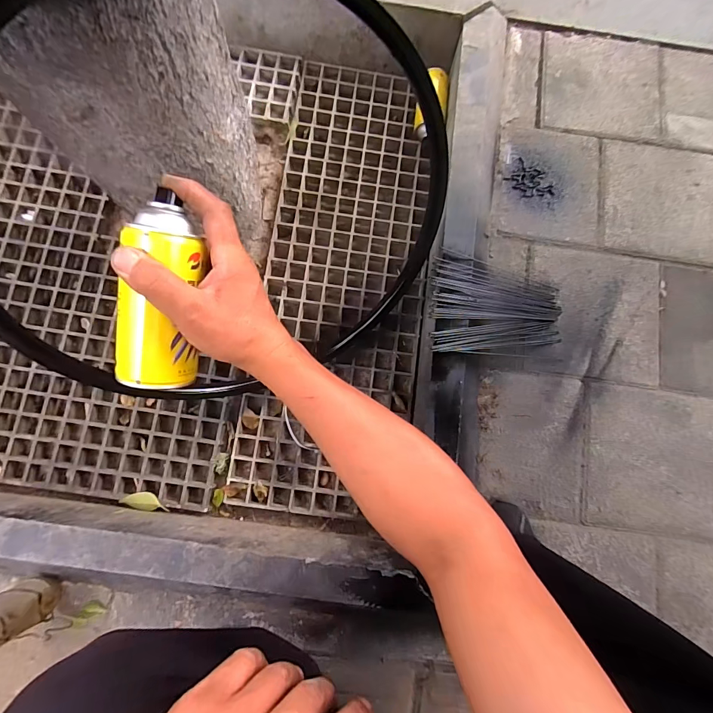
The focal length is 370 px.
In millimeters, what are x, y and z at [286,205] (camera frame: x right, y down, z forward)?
(-145, -313, 775)

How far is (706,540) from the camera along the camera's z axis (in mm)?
639

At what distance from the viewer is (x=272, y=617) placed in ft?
1.93

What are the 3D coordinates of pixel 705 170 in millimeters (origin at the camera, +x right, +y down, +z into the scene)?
(667, -355, 716)

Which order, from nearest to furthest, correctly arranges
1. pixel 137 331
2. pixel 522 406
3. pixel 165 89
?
pixel 137 331 → pixel 165 89 → pixel 522 406

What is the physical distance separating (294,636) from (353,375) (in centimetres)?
44.1

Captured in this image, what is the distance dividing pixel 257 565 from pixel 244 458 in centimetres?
20.0

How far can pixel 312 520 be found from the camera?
27.86 inches

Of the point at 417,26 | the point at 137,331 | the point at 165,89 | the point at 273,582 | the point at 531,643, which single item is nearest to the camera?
the point at 531,643

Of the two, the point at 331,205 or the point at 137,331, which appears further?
the point at 331,205

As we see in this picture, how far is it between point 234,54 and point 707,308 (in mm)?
1045

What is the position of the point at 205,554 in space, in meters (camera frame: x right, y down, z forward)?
(-0.226, 0.296, 0.562)

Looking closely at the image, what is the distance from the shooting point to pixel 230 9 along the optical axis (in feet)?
2.47

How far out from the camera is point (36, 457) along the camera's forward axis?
677 mm

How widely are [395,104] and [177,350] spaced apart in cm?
78.5

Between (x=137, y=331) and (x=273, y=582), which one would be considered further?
(x=273, y=582)

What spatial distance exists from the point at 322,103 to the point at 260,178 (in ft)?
0.73

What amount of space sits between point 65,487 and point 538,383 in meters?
0.87

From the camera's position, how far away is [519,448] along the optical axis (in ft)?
2.14

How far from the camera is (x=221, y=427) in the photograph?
2.292 ft

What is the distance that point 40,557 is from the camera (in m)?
0.56

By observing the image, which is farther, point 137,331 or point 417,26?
point 417,26

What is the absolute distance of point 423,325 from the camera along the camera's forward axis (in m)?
0.75
